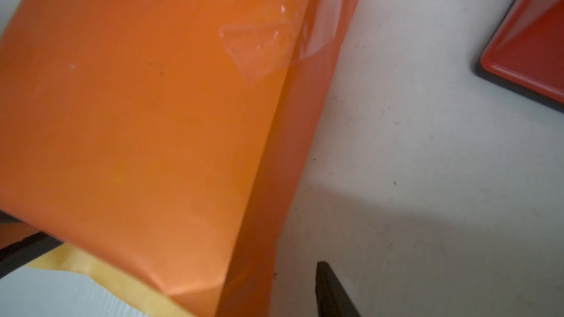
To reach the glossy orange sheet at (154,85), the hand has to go left.
